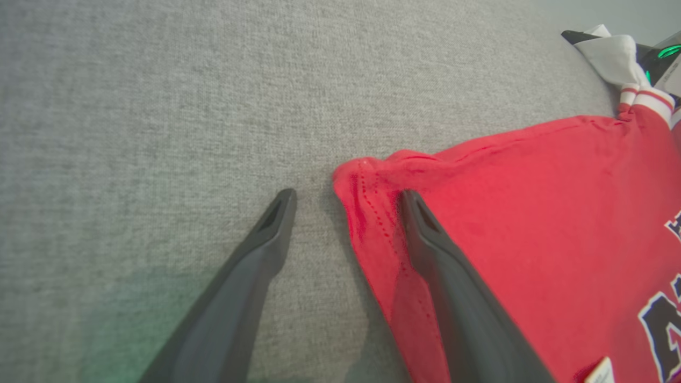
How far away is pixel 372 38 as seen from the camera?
4.87 inches

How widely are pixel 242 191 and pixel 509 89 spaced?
0.519 feet

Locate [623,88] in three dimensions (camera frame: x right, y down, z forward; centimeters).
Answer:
(22.8, -8.3, 19.7)

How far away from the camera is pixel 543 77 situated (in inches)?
6.68

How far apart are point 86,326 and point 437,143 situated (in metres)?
0.134

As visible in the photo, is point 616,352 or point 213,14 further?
point 616,352

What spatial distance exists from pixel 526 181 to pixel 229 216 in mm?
137

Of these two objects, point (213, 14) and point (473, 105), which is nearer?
point (213, 14)

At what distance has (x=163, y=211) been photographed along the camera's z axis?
0.076 metres

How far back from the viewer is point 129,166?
0.248 ft

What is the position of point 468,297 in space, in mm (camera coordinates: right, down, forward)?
(32, 27, 66)

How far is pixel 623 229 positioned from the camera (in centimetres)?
14.9

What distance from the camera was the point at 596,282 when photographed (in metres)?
0.129

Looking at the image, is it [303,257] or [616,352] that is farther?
[616,352]

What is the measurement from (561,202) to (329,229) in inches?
5.02

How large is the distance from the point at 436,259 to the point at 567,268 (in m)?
0.096

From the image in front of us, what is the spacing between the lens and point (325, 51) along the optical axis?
11.1 cm

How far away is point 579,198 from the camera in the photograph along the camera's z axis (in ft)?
0.462

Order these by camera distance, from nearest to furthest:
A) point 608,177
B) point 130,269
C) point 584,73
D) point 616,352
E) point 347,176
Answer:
point 130,269, point 347,176, point 616,352, point 608,177, point 584,73

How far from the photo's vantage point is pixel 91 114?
0.076m

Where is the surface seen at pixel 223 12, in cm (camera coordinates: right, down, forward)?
(-4.6, -7.1, 10.0)

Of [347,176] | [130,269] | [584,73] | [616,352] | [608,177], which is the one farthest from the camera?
[584,73]

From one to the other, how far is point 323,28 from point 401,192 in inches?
3.20
